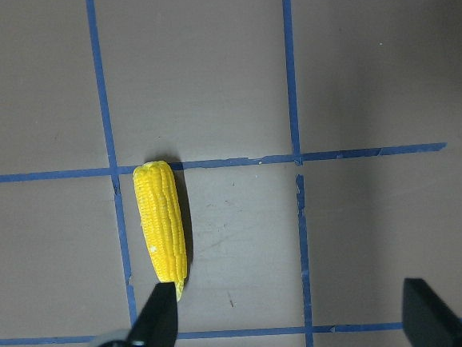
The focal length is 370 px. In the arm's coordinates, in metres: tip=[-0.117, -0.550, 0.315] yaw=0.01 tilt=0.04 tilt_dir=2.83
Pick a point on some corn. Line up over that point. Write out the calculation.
Corn: pixel (153, 178)
Going straight down, the gripper lands at: (278, 175)
Error right in the image: about -0.151 m
Error up in the image: about 0.005 m
Image right, in the arm's axes = (cos(yaw), sin(yaw)) = (cos(0.01), sin(0.01)) = (1.000, 0.010)
Image up, in the arm's axes = (-sin(yaw), cos(yaw)) = (-0.010, 1.000)
Move = error right * image right + error up * image up = -0.151 * (1.000, 0.010) + 0.005 * (-0.010, 1.000) = (-0.151, 0.003) m
New position = tip + move = (-0.117, -0.550) + (-0.151, 0.003) = (-0.268, -0.547) m
Distance to move = sqrt((-0.151)^2 + 0.003^2) = 0.151 m
Already lined up (within 0.02 m)? 0.151 >= 0.02, so no
